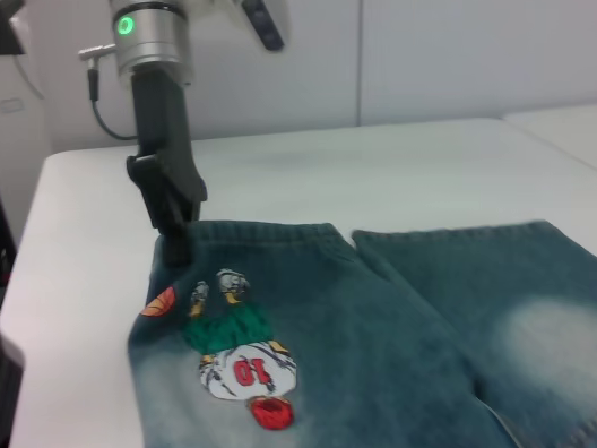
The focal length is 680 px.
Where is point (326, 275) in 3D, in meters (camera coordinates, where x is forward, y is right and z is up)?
(0.536, 0.022, -0.040)

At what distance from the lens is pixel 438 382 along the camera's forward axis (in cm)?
41.0

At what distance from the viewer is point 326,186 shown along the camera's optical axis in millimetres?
708

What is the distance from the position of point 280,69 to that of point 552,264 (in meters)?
0.436

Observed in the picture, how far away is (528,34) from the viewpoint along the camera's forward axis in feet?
2.895

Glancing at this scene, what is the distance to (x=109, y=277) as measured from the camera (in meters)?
0.558

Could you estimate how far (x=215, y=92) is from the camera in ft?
2.754

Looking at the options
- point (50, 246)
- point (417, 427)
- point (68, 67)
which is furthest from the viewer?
point (68, 67)

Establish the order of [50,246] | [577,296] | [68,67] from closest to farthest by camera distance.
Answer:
[577,296], [50,246], [68,67]

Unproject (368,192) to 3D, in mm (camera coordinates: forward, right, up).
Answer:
(688, 70, 31)

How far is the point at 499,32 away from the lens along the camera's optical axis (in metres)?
0.873

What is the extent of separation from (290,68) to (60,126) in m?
0.282

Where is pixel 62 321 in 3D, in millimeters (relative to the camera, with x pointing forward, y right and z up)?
(505, -169, -70)

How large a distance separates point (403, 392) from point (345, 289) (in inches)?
4.84

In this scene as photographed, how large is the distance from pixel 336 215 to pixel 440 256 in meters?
0.119

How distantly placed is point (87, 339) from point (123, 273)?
0.287 feet

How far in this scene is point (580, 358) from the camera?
0.435 metres

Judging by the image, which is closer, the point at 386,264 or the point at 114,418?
the point at 114,418

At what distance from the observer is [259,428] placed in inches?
15.63

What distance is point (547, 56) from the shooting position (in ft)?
2.958

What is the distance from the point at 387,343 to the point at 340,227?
0.600ft

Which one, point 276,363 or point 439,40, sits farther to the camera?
point 439,40

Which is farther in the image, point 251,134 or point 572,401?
point 251,134
